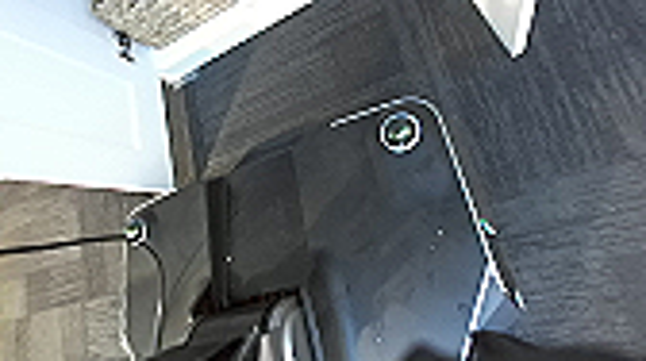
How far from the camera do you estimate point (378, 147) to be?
0.482 metres

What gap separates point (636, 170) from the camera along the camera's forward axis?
0.561 metres

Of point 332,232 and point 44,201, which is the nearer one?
point 332,232

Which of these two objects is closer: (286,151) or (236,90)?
(286,151)

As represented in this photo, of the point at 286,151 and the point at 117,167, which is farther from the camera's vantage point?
the point at 117,167

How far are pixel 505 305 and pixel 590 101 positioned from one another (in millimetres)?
439

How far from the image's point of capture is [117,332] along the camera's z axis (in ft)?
3.355

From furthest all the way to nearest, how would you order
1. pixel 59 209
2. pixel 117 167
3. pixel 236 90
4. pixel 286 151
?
1. pixel 59 209
2. pixel 236 90
3. pixel 117 167
4. pixel 286 151

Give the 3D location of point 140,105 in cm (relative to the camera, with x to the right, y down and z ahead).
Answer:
(-46.8, -21.1, 90.2)

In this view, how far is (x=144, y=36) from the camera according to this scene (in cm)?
86.1

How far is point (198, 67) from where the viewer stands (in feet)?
3.356

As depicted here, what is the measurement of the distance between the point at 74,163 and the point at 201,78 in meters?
0.443

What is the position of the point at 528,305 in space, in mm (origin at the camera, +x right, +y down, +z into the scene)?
(390, 221, 605)

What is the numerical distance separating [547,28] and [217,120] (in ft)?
2.649

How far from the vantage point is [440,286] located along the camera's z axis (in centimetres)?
40.7

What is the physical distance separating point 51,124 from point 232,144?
40.4 centimetres

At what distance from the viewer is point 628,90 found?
22.46 inches

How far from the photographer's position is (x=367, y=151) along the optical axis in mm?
489

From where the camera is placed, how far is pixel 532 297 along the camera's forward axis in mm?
604

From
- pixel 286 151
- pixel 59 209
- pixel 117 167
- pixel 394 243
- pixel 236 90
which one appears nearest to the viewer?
pixel 394 243

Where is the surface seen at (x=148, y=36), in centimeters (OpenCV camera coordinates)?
(-42.9, -38.2, 86.3)

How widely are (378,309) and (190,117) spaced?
0.834 meters

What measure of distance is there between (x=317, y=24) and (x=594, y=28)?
0.573 metres
